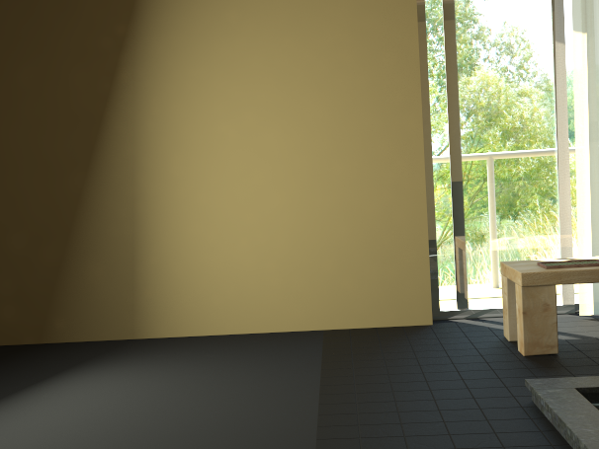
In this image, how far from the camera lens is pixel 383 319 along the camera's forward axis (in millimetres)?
5166

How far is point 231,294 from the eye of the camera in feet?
17.0

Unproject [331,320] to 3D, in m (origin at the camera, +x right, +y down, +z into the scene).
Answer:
(0.19, 0.57, 5.18)

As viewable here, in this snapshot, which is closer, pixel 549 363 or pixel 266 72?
pixel 549 363

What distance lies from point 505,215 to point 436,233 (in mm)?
418

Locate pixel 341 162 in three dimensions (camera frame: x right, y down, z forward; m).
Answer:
(0.24, -0.36, 5.12)

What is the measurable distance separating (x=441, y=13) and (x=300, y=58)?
88 centimetres

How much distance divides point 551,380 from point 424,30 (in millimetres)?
2522

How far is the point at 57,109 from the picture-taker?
5166mm

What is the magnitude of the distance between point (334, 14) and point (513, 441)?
9.58 ft

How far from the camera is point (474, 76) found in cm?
523

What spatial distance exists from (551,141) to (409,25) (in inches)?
42.6

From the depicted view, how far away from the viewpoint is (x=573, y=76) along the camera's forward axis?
16.4 ft

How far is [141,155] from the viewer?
5.16m

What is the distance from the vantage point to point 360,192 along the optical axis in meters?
5.13

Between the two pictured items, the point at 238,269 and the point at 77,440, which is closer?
the point at 77,440

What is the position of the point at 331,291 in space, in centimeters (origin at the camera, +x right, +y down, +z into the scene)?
(19, 40, 517)

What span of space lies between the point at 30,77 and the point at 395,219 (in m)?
2.32

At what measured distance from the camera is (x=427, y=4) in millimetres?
5213

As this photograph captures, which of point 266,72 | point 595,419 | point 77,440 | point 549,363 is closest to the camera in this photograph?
point 595,419

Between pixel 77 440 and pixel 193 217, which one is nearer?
pixel 77 440

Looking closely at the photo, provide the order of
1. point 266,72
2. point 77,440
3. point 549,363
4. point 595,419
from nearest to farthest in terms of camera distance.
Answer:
1. point 595,419
2. point 77,440
3. point 549,363
4. point 266,72

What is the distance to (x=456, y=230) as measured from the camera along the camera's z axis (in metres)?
5.29
